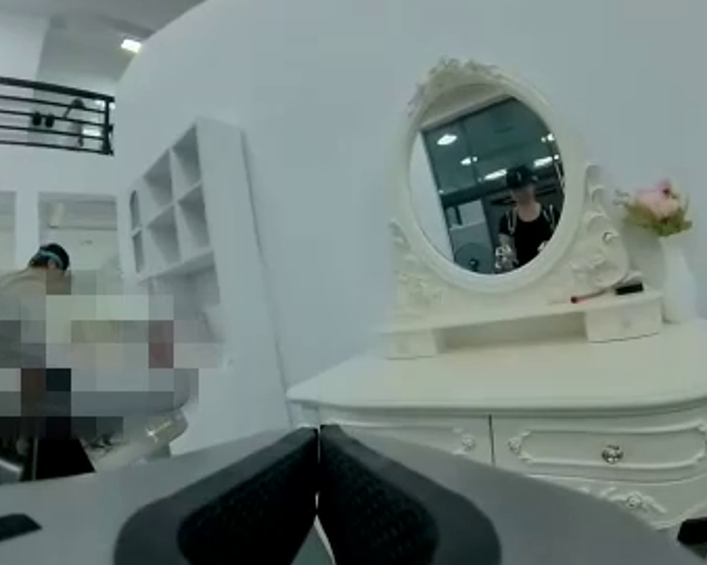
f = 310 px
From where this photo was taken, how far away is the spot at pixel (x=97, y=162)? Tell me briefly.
It's about 264 cm away.

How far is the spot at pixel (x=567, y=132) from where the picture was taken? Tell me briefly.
The depth is 69 cm.

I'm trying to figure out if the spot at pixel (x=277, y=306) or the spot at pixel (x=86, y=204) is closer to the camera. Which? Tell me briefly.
The spot at pixel (x=277, y=306) is the nearer one.

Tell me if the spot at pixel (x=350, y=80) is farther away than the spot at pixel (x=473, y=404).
Yes.

